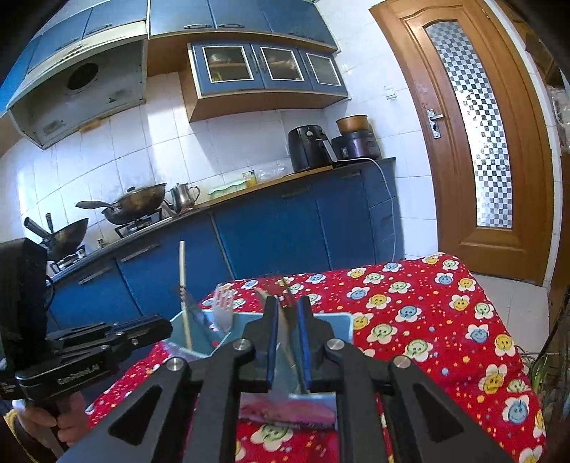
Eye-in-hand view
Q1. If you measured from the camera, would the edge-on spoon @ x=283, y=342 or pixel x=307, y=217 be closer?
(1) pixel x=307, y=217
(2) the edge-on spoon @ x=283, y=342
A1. 2

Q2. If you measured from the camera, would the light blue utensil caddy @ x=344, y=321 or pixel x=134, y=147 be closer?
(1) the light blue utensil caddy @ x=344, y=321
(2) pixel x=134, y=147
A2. 1

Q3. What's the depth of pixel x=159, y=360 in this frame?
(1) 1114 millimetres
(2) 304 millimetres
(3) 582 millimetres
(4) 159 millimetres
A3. 2

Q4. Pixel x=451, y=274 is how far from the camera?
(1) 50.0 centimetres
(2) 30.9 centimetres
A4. 2

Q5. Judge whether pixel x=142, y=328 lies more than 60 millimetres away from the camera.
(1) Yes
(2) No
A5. 1

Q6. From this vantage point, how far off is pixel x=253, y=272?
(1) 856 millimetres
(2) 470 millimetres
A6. 1

